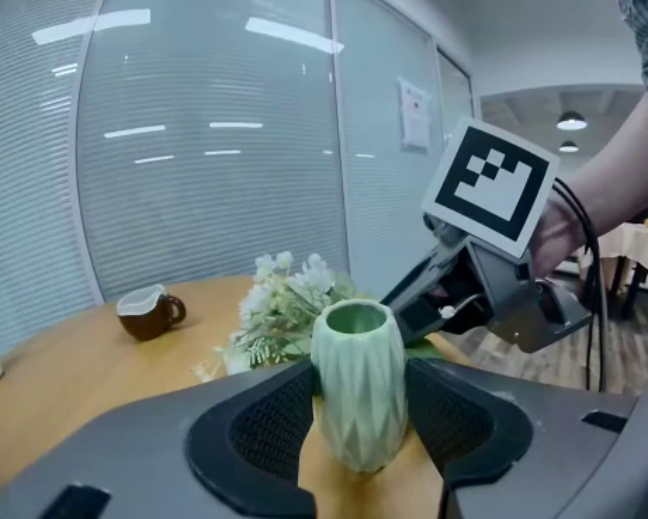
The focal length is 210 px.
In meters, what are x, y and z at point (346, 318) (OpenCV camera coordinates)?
(0.011, 0.029, 0.102)

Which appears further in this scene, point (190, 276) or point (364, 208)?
point (364, 208)

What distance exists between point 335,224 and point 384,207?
375 millimetres

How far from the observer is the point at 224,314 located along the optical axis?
378 mm

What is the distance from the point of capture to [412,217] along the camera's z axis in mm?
1393

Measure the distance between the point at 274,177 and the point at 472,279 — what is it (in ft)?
2.850

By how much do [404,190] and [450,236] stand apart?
1.331 m

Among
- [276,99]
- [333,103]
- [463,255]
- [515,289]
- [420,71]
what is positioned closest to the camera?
[515,289]

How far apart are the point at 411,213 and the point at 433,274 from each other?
1.405 metres

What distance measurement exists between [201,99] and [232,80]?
0.145 meters

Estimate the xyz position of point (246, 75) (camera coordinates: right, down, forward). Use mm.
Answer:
(-336, -733, 687)

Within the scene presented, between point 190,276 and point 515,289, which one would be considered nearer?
point 515,289

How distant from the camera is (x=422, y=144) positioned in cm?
132.0

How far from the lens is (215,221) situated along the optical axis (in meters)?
0.767

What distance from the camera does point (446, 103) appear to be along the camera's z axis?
4.731 feet

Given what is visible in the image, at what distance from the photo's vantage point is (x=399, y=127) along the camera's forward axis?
1.179m

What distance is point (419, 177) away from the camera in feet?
4.485

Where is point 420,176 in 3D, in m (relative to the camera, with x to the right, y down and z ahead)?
(0.689, -0.607, 1.375)

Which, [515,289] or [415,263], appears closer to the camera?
[515,289]

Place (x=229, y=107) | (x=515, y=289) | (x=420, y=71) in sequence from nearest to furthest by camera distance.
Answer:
(x=515, y=289) → (x=229, y=107) → (x=420, y=71)

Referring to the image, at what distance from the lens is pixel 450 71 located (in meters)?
1.430

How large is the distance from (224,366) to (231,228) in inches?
25.75

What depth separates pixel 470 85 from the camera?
1669mm
